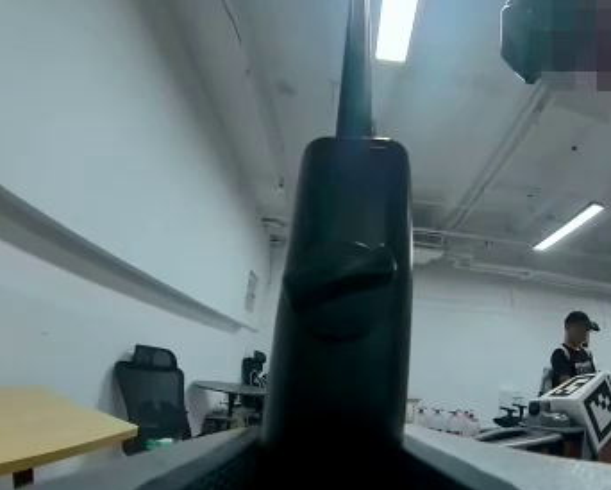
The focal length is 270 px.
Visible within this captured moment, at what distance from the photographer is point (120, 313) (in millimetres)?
1596

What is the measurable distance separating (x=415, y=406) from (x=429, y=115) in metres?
3.835

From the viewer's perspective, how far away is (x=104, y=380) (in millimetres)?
1386

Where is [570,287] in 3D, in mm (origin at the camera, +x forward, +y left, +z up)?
(4085, -5393, -606)

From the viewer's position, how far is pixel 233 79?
2.237 meters

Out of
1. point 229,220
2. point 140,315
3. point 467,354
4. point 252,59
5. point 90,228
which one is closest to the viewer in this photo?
point 90,228

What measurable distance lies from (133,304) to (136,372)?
1.568 ft

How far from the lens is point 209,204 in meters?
2.691

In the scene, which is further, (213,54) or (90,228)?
(213,54)

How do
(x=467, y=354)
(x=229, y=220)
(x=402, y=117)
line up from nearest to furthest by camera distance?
(x=402, y=117), (x=229, y=220), (x=467, y=354)

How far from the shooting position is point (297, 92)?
8.264 ft

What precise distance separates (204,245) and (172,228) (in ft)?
1.750

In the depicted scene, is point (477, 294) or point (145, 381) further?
point (477, 294)

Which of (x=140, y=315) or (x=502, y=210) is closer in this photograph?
(x=140, y=315)

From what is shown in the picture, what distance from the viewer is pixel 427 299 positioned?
4.353 m

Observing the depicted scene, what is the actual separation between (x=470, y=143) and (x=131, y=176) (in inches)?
126.24

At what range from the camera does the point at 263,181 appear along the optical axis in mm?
3542

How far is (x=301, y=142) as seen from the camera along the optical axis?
3125 mm

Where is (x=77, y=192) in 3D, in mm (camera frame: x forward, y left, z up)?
(1230, 1204, 327)

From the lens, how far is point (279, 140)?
310.3 cm

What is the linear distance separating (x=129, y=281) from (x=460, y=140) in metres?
3.372

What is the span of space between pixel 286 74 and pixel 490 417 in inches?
213.78

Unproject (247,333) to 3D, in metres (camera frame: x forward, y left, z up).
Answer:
(4.068, 0.933, -1.379)
